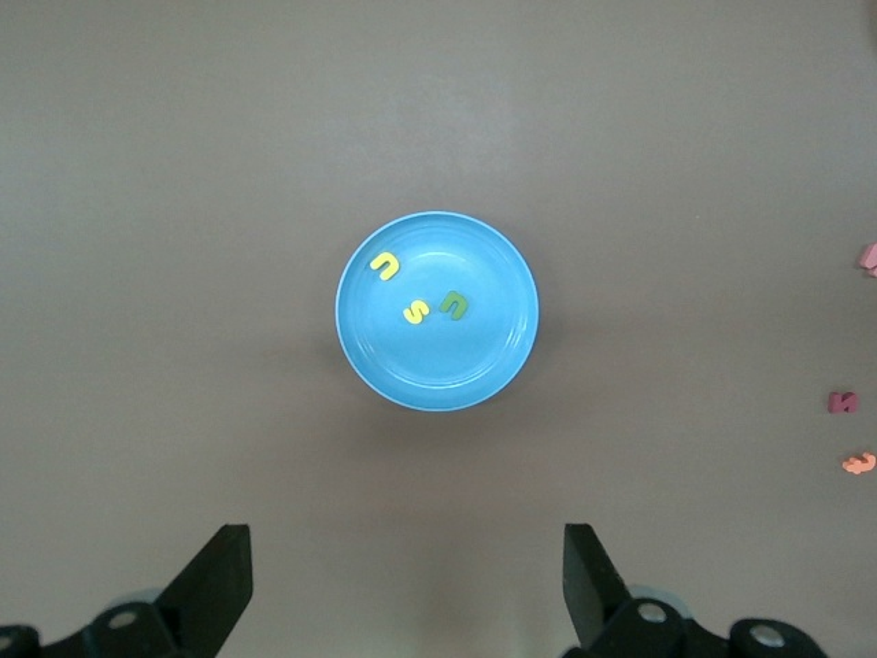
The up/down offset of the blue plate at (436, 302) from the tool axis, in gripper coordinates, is 0.06 metres up.
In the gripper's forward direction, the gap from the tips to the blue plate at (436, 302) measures 0.38 metres.
